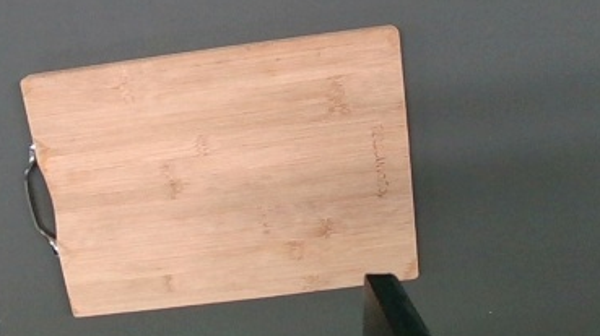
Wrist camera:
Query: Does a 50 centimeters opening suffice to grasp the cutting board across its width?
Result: yes
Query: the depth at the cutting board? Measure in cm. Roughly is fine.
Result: about 56 centimeters
